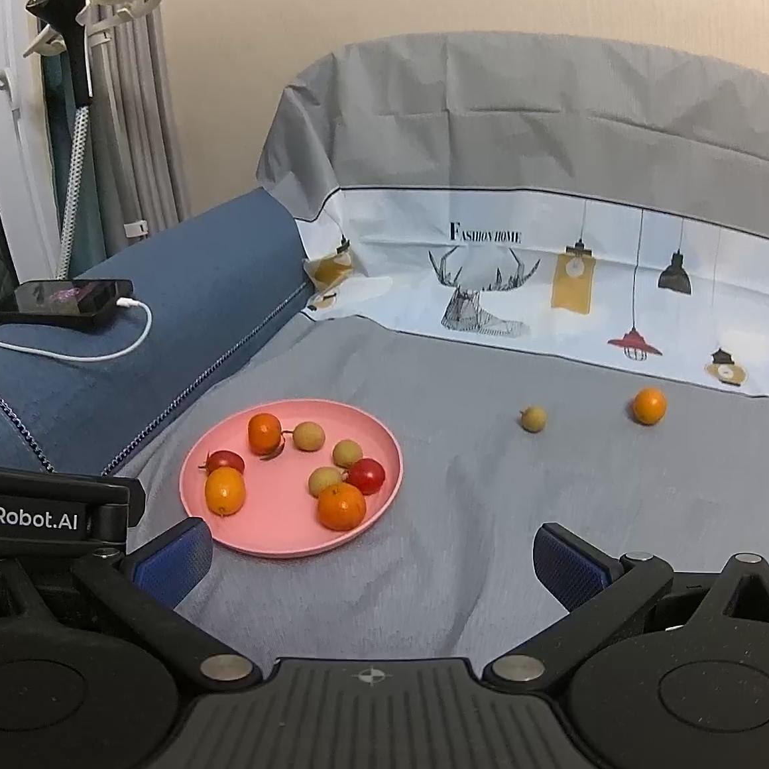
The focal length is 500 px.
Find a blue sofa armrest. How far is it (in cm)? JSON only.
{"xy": [221, 279], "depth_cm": 55.8}
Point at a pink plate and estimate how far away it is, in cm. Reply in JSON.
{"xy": [277, 524], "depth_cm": 39.9}
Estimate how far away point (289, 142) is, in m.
0.74
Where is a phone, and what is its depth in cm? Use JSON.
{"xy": [41, 303], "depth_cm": 40.3}
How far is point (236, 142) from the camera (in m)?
0.98
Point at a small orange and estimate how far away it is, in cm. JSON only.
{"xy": [339, 503], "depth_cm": 38.3}
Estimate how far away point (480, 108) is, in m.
0.63
